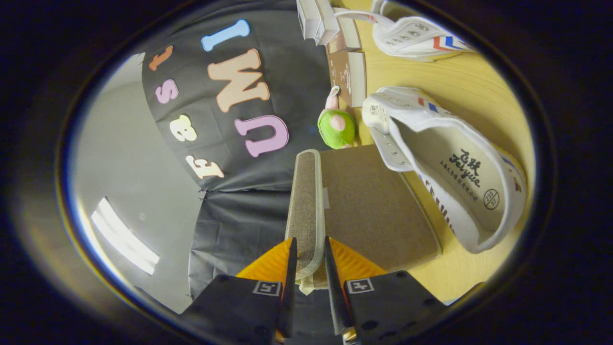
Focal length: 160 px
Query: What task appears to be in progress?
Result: Possibly handling the brownish boxy object
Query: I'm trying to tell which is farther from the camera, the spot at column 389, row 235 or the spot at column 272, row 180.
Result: The spot at column 272, row 180
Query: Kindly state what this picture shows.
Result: The picture shows a gripper's view of white shoes, a brownish boxy object and colourful letters on a black covering.
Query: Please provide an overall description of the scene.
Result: A two-fingered gripper extends into a wide-angle view of a light wood-toned surface holding a pair of white shoes, a brownish fabric-like boxy object and a small green and pink item. To the left, colourful letters lie on a black, wrinkled covering. A pale, glossy surface reflecting a light is visible at the far left.
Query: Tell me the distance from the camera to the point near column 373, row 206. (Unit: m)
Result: About 0.18 m
